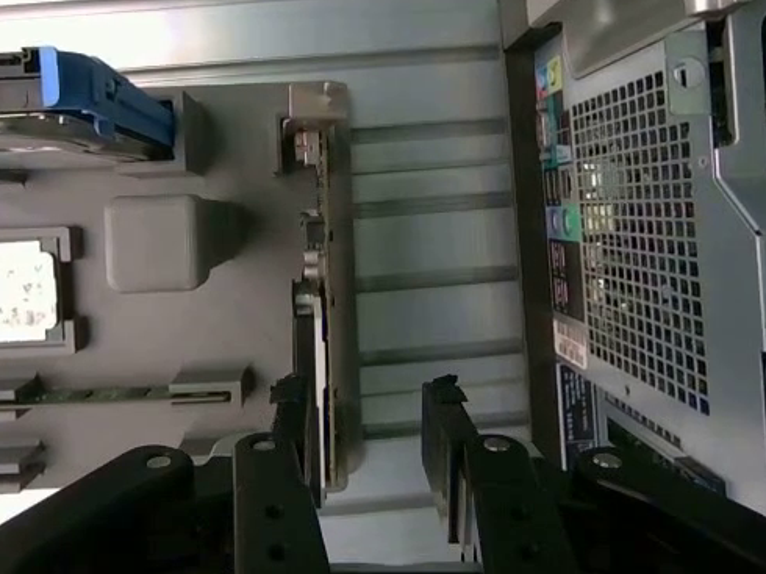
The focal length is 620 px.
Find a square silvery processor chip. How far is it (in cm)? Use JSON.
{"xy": [13, 277], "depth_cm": 30.5}
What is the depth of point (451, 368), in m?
0.330
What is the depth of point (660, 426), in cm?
22.0
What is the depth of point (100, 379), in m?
0.321
